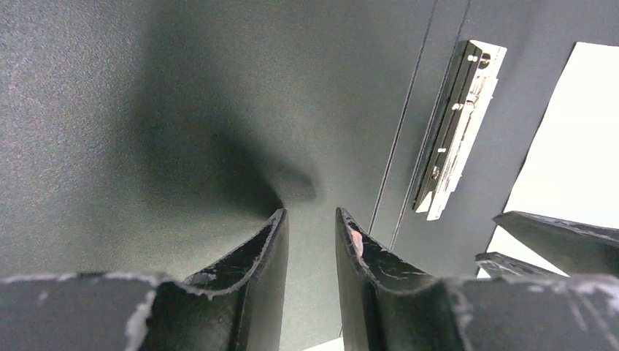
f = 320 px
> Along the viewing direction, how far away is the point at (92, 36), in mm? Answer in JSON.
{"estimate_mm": 93}
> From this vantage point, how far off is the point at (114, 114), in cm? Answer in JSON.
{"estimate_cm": 10.4}
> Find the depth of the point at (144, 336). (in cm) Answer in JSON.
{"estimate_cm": 3.0}
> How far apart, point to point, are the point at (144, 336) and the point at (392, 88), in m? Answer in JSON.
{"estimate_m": 0.143}
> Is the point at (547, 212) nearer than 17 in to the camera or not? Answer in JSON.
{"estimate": true}
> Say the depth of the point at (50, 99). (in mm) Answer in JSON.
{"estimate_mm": 94}
